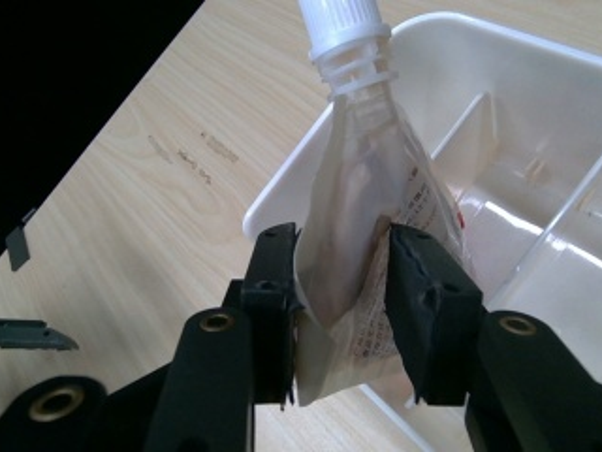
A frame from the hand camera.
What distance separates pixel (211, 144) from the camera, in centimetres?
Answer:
33.0
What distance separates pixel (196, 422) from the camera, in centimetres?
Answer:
4.9
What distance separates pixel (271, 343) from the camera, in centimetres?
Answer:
7.4
